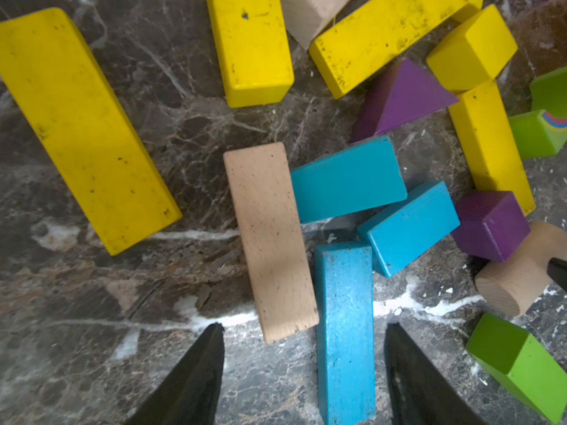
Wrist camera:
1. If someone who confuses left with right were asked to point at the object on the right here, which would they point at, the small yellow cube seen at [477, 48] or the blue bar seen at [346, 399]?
The blue bar
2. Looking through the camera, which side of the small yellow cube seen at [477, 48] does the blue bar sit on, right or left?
Left
